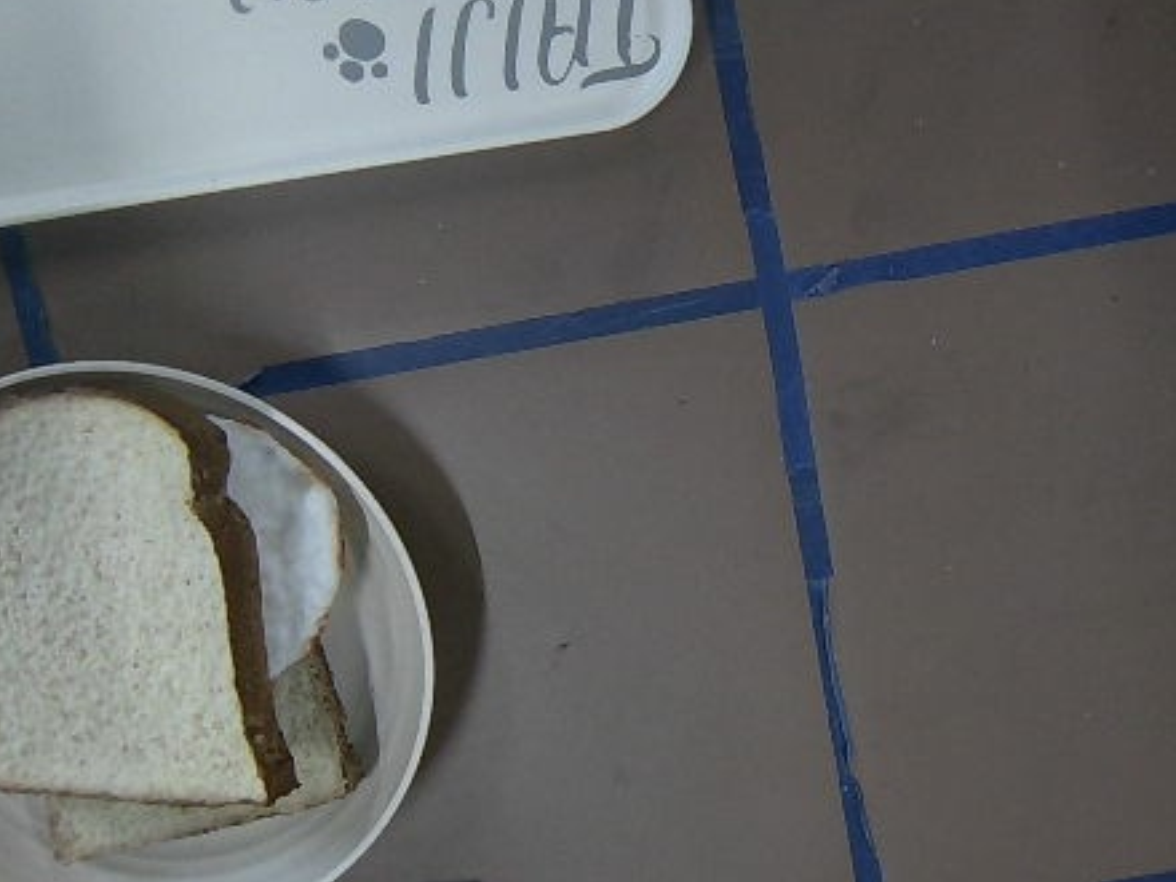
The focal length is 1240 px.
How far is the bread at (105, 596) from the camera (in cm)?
39.8
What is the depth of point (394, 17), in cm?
39.9
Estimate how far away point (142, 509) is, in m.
0.38
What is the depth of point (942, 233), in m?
0.41
